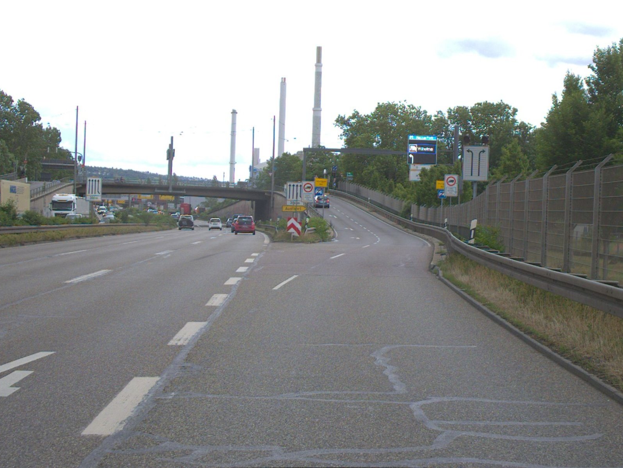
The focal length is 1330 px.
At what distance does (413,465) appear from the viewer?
7.83m

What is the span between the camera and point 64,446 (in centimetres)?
827

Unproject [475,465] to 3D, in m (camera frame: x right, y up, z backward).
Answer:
(0.97, -1.36, -7.87)

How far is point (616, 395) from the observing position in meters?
10.8

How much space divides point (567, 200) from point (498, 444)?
1538 centimetres

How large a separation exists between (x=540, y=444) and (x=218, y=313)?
1121cm

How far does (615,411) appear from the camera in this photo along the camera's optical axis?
33.2 ft

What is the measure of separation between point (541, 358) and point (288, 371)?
2.97 metres

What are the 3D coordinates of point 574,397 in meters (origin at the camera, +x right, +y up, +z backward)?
(2.13, -1.31, -10.81)

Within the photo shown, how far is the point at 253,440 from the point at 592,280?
384 inches

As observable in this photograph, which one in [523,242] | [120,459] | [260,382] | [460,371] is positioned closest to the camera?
[120,459]

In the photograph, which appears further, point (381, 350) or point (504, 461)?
point (381, 350)

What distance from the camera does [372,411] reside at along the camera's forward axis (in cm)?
993

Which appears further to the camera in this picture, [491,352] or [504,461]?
[491,352]

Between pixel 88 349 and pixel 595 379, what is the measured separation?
18.0 feet

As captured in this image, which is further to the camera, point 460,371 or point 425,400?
point 460,371

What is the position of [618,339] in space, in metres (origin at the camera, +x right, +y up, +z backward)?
(3.16, -1.08, -13.76)

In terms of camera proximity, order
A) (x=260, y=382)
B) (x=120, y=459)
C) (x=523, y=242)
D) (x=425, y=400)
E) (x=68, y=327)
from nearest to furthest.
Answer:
(x=120, y=459) → (x=425, y=400) → (x=260, y=382) → (x=68, y=327) → (x=523, y=242)

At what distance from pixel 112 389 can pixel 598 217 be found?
11240 mm

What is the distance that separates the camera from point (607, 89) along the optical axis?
114 ft

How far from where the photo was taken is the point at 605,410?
10118mm

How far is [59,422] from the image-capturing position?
9254 mm

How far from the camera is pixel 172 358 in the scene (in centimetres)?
1334
